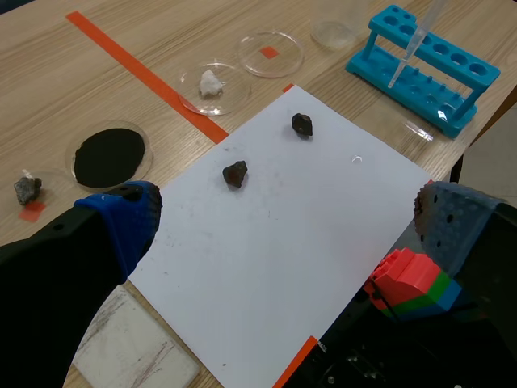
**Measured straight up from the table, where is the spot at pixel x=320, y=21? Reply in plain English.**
Relative to the table, the height of the spot at pixel x=320, y=21 is 2.4 cm.

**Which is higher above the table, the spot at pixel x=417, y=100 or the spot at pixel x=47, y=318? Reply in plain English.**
The one that's higher is the spot at pixel x=47, y=318.

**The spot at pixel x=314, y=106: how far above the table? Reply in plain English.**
The spot at pixel x=314, y=106 is 0.0 cm above the table.

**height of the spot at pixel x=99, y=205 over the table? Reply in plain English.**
Relative to the table, the height of the spot at pixel x=99, y=205 is 21.5 cm.

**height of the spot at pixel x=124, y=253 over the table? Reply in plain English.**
Relative to the table, the height of the spot at pixel x=124, y=253 is 20.1 cm.

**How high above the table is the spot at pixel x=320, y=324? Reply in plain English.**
Measured up from the table, the spot at pixel x=320, y=324 is at 0.0 cm.

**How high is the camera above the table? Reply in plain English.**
The lens's height over the table is 29.2 cm.

